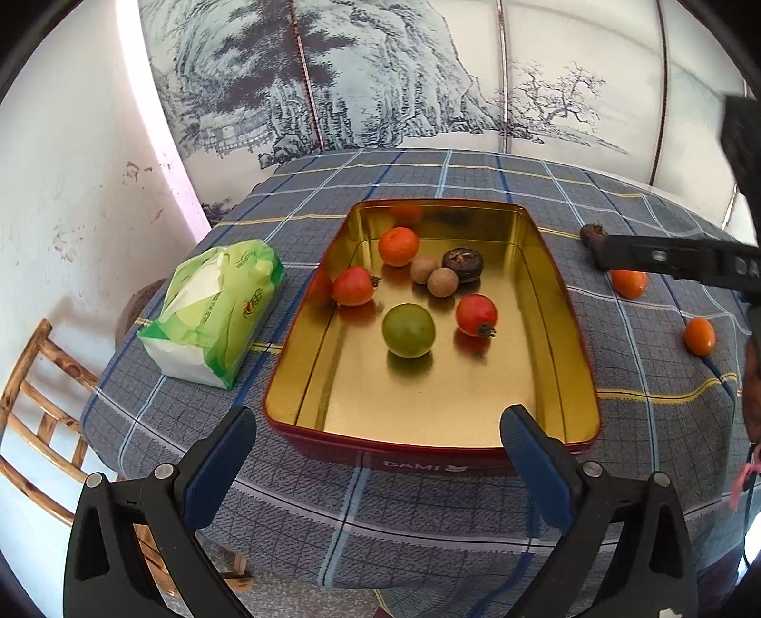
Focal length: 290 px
Q: Approaching the green tissue pack at (220,299) to sweep it over to the dark brown fruit at (466,262): come at it from the left or right, in camera terms?
A) left B) right
A: A
Q: To keep a tool well away from the green tissue pack at (220,299), on which side of the orange at (397,245) should it wait, right or left in the image?
A) left B) right
A: B
